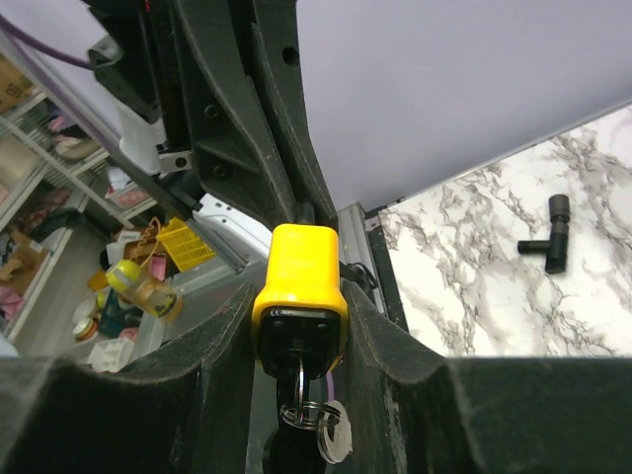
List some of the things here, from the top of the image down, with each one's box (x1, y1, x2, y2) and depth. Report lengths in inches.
1. cardboard box: [0, 135, 40, 190]; 85.3 in
2. cardboard box: [112, 227, 146, 242]; 92.6 in
3. cardboard box: [0, 230, 48, 296]; 74.0 in
4. cardboard box: [123, 239, 166, 264]; 86.5 in
5. plastic jar with yellow lid: [107, 260, 184, 320]; 33.1 in

